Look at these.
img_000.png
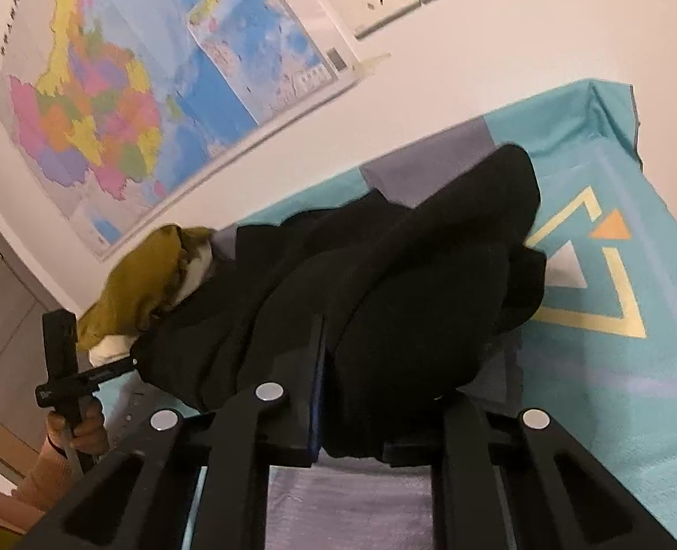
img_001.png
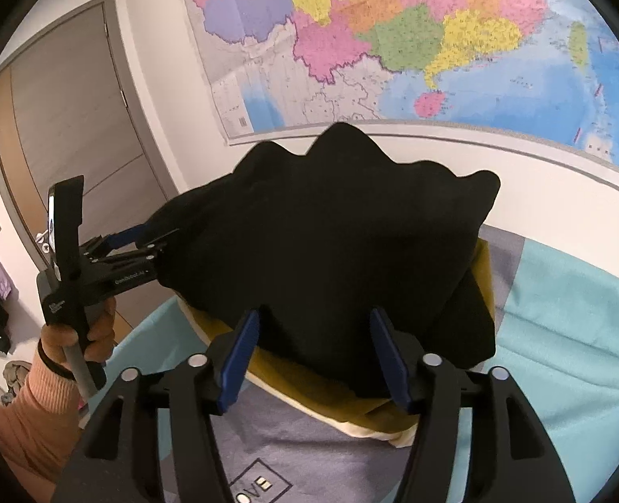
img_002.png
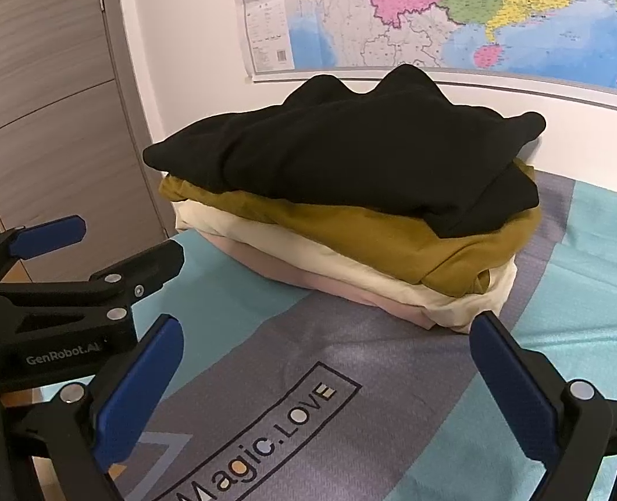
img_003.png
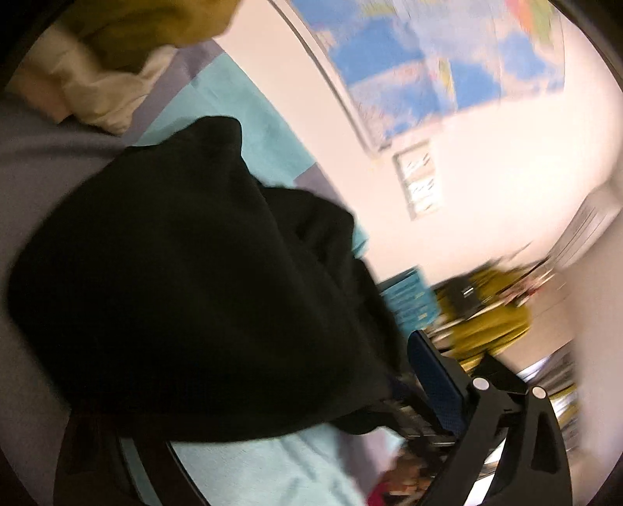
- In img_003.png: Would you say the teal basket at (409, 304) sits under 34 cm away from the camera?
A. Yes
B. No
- B.
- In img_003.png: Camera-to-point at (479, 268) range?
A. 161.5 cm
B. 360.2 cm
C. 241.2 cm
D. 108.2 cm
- D.
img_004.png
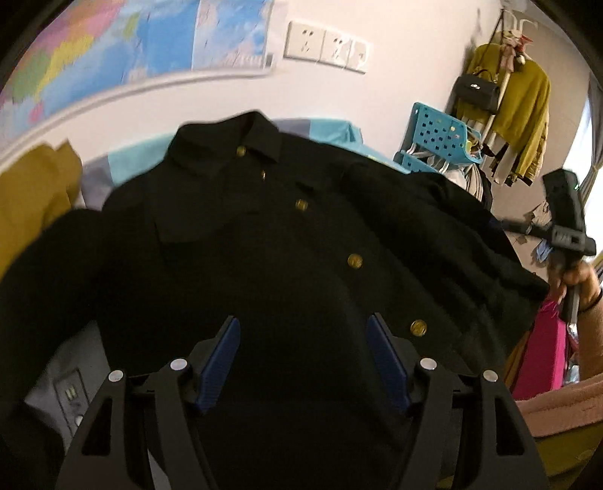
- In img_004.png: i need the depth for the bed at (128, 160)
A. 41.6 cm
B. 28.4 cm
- B.
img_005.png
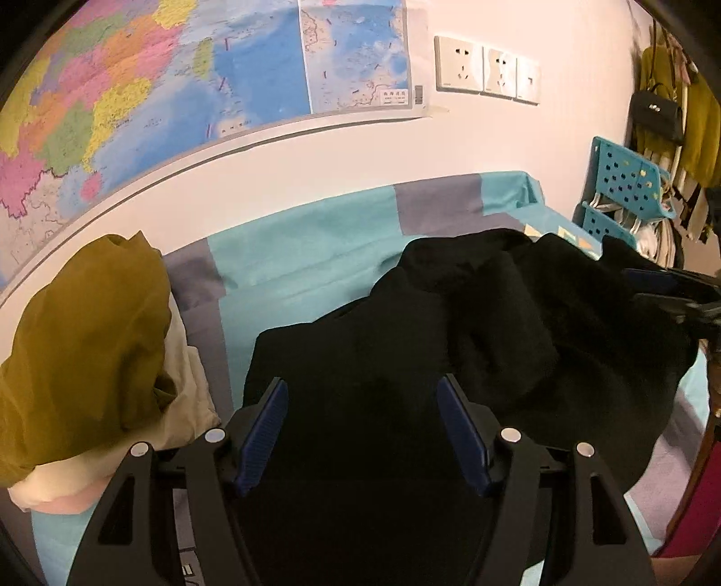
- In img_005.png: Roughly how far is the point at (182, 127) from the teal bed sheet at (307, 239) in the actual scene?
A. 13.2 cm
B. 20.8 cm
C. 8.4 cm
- B.
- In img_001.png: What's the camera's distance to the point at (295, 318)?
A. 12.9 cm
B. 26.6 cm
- A.
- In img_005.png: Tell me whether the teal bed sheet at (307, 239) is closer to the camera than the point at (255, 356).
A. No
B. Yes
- A.
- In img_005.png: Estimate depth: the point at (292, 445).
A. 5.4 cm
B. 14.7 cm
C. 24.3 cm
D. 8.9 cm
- B.
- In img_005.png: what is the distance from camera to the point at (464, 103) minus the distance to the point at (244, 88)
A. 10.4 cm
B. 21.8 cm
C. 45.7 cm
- A.
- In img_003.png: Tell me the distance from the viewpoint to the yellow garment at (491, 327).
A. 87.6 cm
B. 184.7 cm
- A.
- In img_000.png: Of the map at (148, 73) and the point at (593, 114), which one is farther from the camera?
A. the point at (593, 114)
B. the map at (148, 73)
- B.
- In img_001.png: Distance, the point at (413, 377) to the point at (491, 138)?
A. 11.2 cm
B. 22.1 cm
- B.
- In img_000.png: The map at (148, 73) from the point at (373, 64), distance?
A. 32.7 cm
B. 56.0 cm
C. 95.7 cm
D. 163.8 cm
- A.
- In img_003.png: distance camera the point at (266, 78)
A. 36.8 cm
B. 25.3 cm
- B.
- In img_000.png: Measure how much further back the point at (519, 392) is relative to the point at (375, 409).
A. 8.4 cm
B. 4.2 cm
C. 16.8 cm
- A.
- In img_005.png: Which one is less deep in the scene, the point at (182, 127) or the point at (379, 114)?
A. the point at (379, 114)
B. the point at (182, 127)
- B.
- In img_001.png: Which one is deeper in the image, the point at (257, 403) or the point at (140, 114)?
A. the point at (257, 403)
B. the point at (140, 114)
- B.
